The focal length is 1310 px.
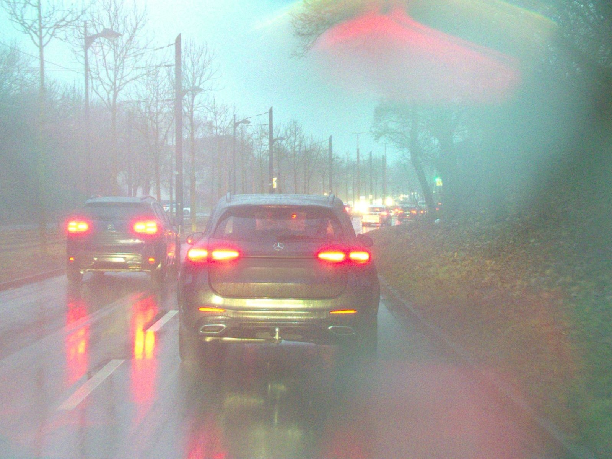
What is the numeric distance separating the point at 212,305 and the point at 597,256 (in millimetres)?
7479

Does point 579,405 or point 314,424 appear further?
point 314,424

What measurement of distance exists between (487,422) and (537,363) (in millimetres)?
647

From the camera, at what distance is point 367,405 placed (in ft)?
36.5

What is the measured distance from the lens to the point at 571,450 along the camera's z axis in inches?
304

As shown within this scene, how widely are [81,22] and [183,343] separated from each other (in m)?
20.5

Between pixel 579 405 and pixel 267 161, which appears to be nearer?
pixel 579 405

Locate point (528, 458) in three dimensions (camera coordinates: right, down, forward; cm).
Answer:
(136, 139, 805)

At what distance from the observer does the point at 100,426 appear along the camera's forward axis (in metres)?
11.1

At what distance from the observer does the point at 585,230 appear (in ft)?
66.1

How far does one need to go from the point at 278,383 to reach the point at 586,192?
1348 centimetres

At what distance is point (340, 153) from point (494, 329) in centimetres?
345

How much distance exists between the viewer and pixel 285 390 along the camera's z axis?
11179mm

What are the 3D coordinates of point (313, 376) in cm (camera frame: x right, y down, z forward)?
(6, 125, 1116)

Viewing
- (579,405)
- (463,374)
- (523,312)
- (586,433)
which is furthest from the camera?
(523,312)

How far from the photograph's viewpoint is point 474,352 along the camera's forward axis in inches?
503

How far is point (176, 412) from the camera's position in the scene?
36.0 ft

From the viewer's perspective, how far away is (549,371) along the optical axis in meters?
10.5

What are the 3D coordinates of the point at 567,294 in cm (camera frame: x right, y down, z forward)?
(295, 73, 1482)

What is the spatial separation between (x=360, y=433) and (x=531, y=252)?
10311 mm

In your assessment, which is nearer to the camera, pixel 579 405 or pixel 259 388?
pixel 579 405

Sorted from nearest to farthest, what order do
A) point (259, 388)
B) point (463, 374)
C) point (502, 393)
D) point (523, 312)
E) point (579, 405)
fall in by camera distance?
point (579, 405), point (502, 393), point (259, 388), point (463, 374), point (523, 312)

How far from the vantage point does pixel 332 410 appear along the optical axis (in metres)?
11.2
